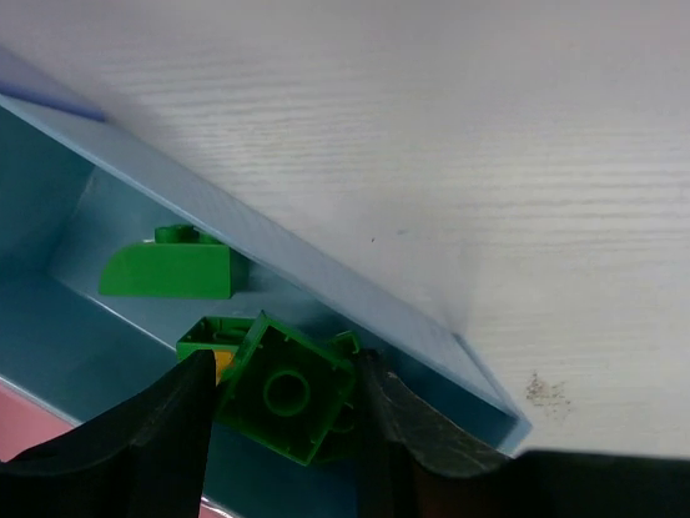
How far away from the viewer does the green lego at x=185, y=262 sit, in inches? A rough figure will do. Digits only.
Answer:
6
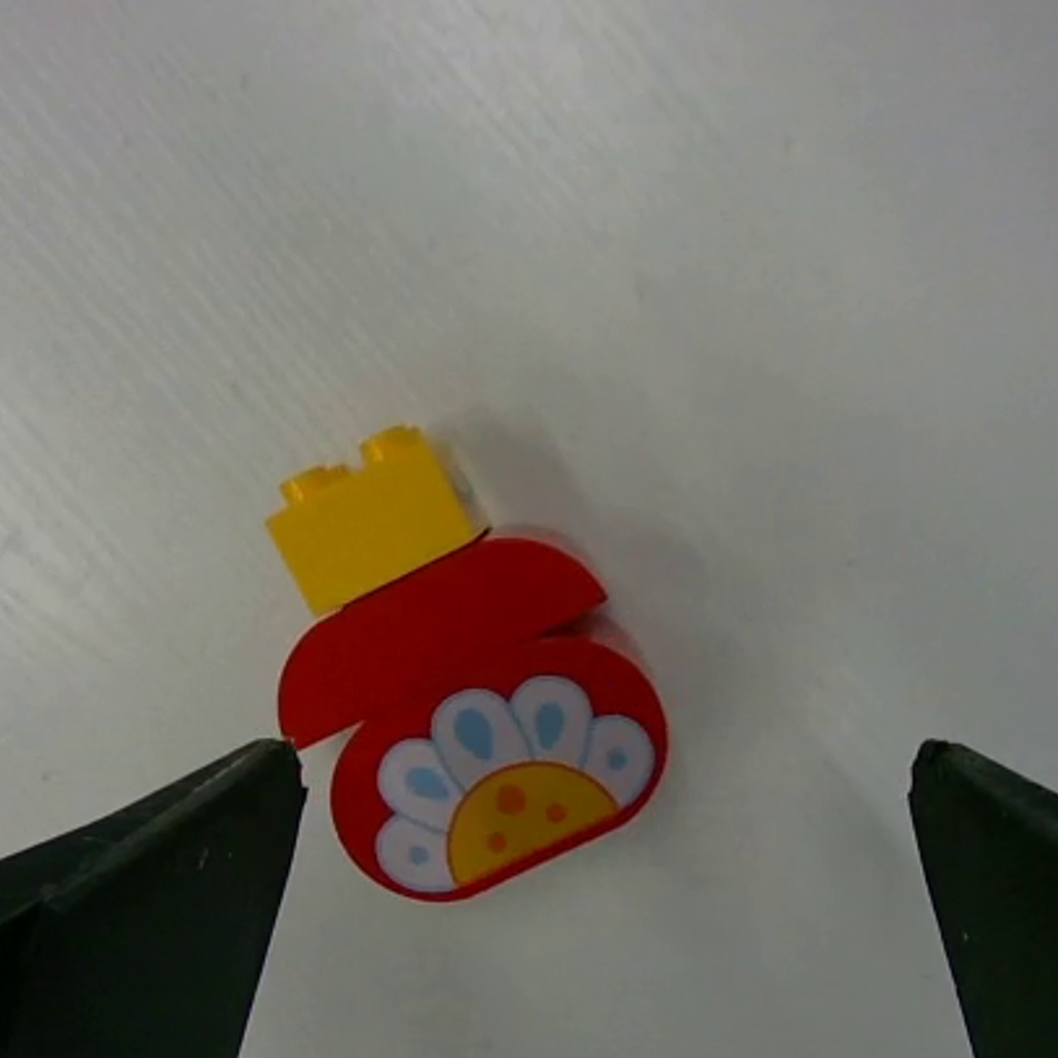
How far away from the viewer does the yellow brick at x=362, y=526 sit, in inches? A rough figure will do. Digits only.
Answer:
7
